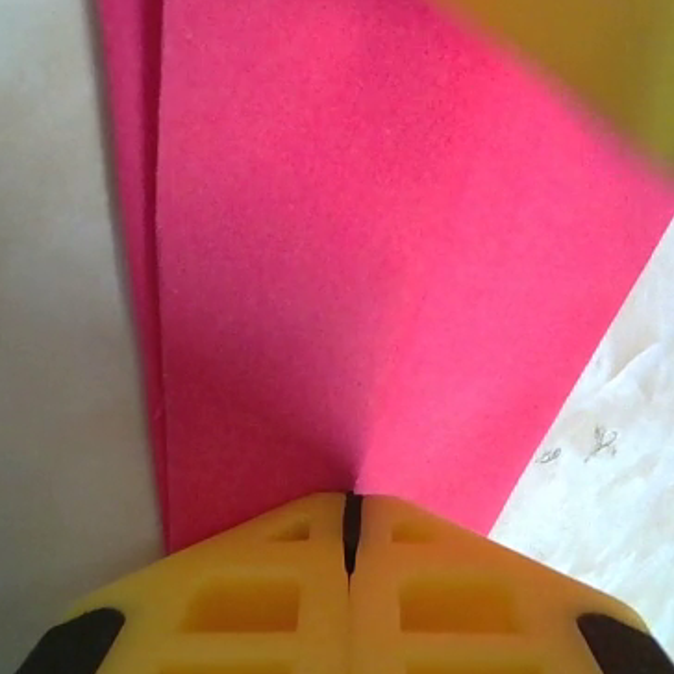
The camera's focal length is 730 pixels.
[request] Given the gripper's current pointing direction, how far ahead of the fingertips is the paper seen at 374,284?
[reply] About 6mm.
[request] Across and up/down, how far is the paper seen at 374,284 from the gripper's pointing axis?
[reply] 3mm right, 33mm up.
